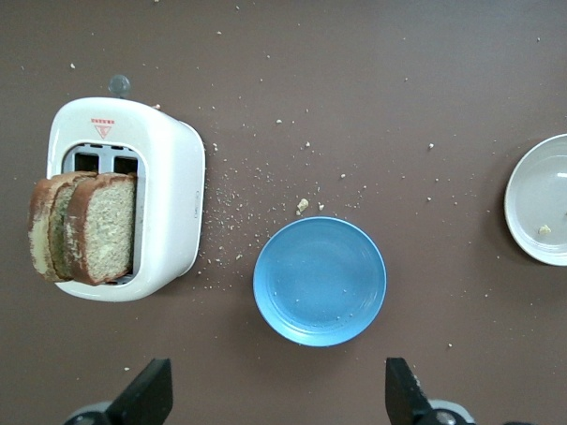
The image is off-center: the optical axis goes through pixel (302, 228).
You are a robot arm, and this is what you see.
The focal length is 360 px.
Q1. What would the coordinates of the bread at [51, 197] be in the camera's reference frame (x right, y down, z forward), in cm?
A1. [-22.1, -2.8, 31.6]

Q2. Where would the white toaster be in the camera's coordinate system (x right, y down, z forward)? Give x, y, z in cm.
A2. [-21.3, -9.7, 37.5]

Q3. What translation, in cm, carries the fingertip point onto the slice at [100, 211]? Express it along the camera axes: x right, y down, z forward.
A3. [-17.9, -7.9, 17.4]

